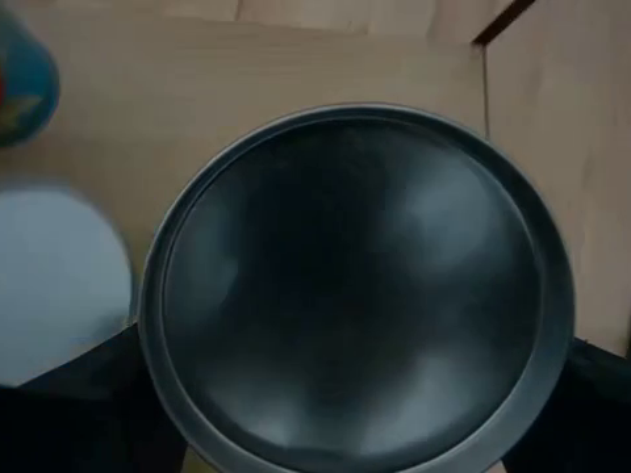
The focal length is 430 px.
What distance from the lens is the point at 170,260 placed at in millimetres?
73

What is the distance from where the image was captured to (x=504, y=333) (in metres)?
0.071

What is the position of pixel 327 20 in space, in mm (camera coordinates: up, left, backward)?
(154, -9, -303)

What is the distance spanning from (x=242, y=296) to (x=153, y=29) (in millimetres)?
225

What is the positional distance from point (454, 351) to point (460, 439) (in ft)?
0.046

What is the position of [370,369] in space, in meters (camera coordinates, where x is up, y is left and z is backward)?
(-0.023, -0.009, -0.073)

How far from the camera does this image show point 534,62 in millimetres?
334

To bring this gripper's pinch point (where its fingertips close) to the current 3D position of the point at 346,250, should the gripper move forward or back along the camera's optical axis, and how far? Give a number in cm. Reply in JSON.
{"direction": "back", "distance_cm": 3.5}

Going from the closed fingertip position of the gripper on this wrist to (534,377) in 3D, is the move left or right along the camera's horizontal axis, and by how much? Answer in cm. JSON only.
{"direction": "right", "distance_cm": 2.8}

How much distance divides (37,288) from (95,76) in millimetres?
152

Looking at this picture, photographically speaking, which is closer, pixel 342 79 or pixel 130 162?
pixel 130 162

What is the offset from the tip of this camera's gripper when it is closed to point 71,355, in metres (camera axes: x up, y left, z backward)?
(-0.015, 0.080, -0.014)

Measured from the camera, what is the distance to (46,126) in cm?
22.3

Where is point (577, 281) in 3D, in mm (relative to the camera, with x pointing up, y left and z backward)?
(-34, -196, -322)

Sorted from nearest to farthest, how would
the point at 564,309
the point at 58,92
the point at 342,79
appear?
the point at 564,309, the point at 58,92, the point at 342,79

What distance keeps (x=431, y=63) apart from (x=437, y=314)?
238 millimetres

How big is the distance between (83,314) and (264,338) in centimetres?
8.2

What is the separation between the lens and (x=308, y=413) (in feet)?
0.233

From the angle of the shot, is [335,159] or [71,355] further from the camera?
[71,355]

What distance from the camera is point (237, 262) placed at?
7.4cm

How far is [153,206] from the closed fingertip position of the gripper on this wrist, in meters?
0.158

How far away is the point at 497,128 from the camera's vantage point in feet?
1.055

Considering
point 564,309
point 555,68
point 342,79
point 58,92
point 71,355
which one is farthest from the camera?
point 555,68

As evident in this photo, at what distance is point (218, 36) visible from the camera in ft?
0.809

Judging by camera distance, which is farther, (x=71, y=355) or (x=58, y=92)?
(x=58, y=92)

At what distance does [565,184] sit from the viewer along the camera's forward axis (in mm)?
329

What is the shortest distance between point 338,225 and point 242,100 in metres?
0.193
